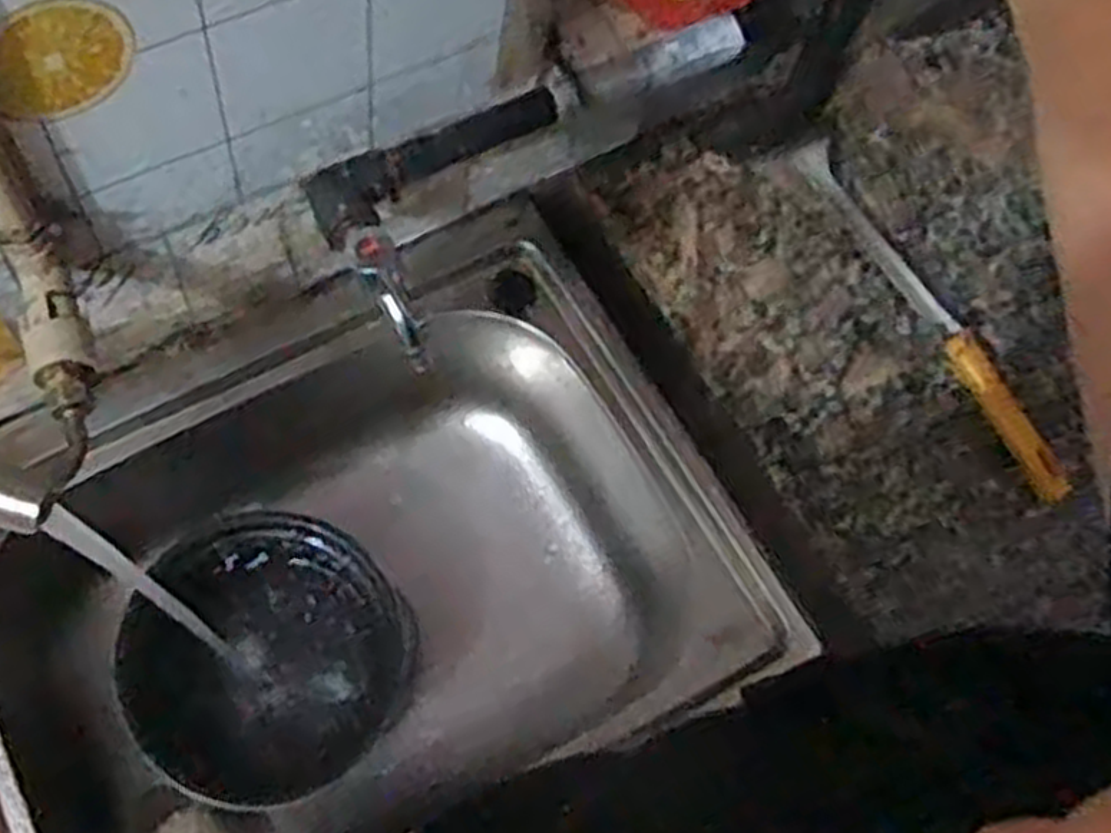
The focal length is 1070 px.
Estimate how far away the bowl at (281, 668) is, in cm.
82.1
